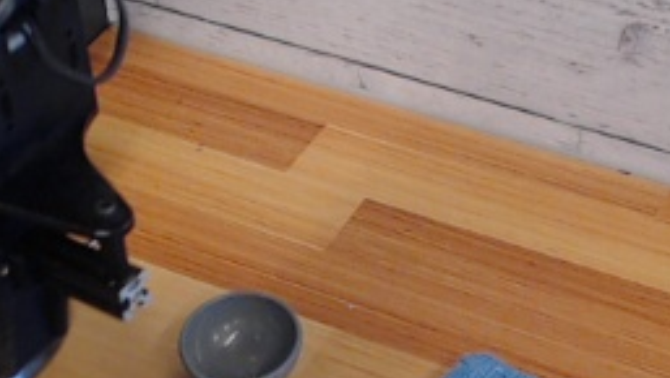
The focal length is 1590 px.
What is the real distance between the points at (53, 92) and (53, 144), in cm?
1.3
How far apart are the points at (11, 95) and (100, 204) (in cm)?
3.4
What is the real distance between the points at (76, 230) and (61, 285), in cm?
2.6
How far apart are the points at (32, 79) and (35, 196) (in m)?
0.029
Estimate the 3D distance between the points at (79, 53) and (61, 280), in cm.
5.7
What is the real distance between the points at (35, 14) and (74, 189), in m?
0.042
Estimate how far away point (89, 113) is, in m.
0.405
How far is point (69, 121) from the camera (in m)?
0.400
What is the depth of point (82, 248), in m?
0.394
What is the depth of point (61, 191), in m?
0.382
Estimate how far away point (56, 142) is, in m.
0.397
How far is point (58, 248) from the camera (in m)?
0.394
